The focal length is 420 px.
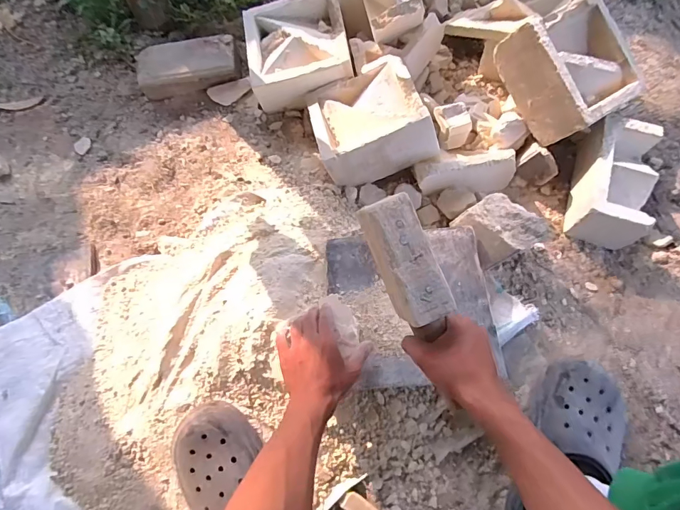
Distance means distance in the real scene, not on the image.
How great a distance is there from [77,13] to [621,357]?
138.4 cm

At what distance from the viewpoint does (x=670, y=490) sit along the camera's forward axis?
39.7 cm

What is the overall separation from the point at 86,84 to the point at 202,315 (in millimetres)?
664

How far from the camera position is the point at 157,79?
34.16 inches

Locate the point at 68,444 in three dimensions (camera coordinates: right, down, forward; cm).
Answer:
(-41.1, 28.7, 62.9)

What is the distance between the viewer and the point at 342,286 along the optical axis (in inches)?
25.87

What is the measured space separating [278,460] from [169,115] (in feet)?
2.582

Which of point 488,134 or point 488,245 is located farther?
point 488,134

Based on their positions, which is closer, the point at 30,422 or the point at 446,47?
the point at 30,422

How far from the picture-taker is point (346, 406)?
61.5 cm

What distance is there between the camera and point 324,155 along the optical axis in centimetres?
73.2

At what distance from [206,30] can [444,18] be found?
1.789 ft

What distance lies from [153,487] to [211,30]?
0.921m

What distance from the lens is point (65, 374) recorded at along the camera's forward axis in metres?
0.674

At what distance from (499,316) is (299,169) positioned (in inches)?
17.83

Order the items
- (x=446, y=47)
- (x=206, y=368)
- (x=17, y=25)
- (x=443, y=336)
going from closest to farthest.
(x=443, y=336), (x=206, y=368), (x=446, y=47), (x=17, y=25)

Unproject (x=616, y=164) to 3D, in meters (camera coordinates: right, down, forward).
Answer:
(0.455, -0.148, 0.683)

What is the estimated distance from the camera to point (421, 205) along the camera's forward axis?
756 millimetres

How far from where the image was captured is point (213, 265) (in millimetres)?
687

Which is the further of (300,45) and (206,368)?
(300,45)

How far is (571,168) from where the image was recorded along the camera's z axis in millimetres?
794

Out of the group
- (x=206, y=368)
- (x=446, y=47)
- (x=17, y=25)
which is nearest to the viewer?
(x=206, y=368)

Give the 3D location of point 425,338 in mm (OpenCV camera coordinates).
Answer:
(94, 92, 458)
